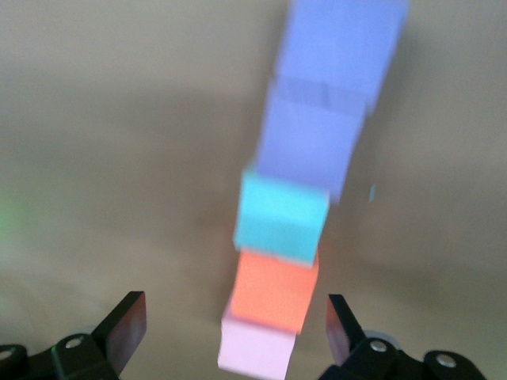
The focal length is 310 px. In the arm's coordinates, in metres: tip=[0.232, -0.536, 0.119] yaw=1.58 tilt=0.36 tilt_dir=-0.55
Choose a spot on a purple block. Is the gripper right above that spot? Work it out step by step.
Purple block: pixel (306, 142)
Where the gripper would land: (260, 241)
Offset right in the image ~ 0.031 m
Offset up in the image ~ 0.073 m
Image right, in the arm's axes = (cos(yaw), sin(yaw)) = (cos(1.58), sin(1.58)) = (-0.009, 1.000)
Image up, in the arm's axes = (-sin(yaw), cos(yaw)) = (-1.000, -0.009)
Move = offset right * image right + offset up * image up = 0.031 * (-0.009, 1.000) + 0.073 * (-1.000, -0.009) = (-0.073, 0.030) m
Target = tip + move = (0.232, -0.536) + (-0.073, 0.030) = (0.159, -0.506) m
Distance to move = sqrt((-0.073)**2 + 0.030**2) = 0.079 m
Lined up (within 0.02 m)? 0.079 >= 0.02, so no
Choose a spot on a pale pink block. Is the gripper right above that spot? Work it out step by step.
Pale pink block: pixel (254, 350)
Where the gripper would land: (260, 241)
Offset right in the image ~ -0.006 m
Offset up in the image ~ -0.108 m
Image right, in the arm's axes = (cos(yaw), sin(yaw)) = (cos(1.58), sin(1.58)) = (-0.009, 1.000)
Image up, in the arm's axes = (-sin(yaw), cos(yaw)) = (-1.000, -0.009)
Move = offset right * image right + offset up * image up = -0.006 * (-0.009, 1.000) + (-0.108) * (-1.000, -0.009) = (0.108, -0.005) m
Target = tip + move = (0.232, -0.536) + (0.108, -0.005) = (0.340, -0.541) m
Distance to move = sqrt(0.108**2 + (-0.005)**2) = 0.108 m
Lined up (within 0.02 m)? 0.108 >= 0.02, so no
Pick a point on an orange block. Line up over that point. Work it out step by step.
Orange block: pixel (273, 288)
Where the gripper would land: (260, 241)
Offset right in the image ~ 0.010 m
Offset up in the image ~ -0.043 m
Image right, in the arm's axes = (cos(yaw), sin(yaw)) = (cos(1.58), sin(1.58)) = (-0.009, 1.000)
Image up, in the arm's axes = (-sin(yaw), cos(yaw)) = (-1.000, -0.009)
Move = offset right * image right + offset up * image up = 0.010 * (-0.009, 1.000) + (-0.043) * (-1.000, -0.009) = (0.043, 0.010) m
Target = tip + move = (0.232, -0.536) + (0.043, 0.010) = (0.275, -0.526) m
Distance to move = sqrt(0.043**2 + 0.010**2) = 0.044 m
Lined up to begin with (within 0.02 m)? 0.044 >= 0.02, so no
